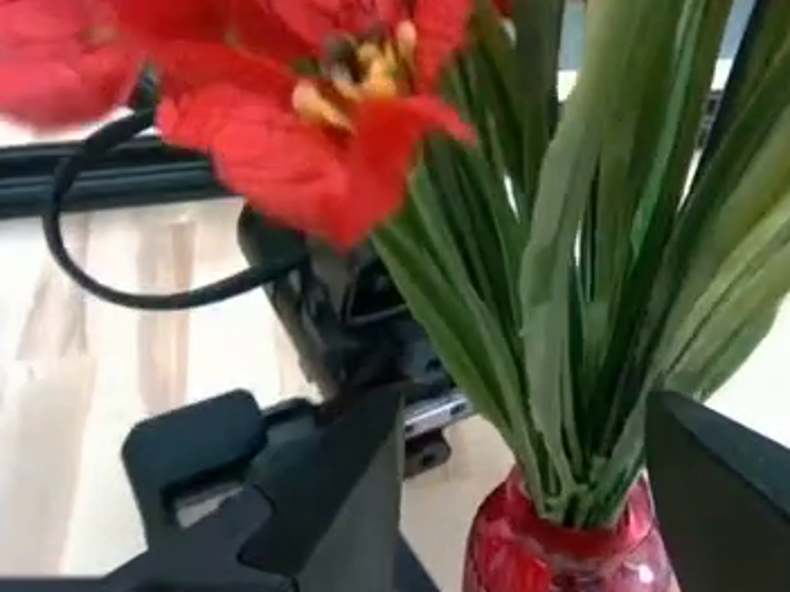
The red vase sits 6.7 centimetres from the gripper's fingertips.
